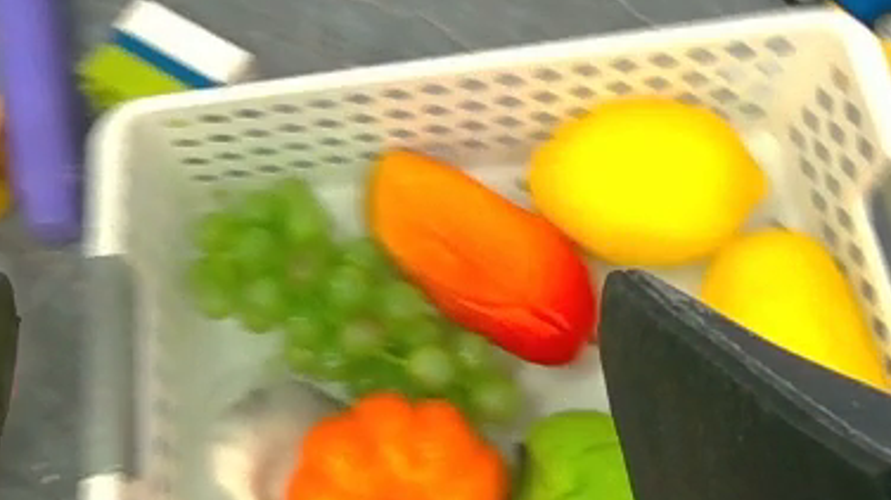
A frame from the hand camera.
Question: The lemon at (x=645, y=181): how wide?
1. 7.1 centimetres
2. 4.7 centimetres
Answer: 1

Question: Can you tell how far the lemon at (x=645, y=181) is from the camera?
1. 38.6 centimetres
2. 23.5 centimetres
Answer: 1

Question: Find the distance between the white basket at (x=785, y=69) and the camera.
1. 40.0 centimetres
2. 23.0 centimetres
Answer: 1

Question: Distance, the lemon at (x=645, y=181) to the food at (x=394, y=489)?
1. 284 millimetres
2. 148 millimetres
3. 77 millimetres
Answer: 2

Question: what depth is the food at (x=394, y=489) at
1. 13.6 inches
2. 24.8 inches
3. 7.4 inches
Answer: 1

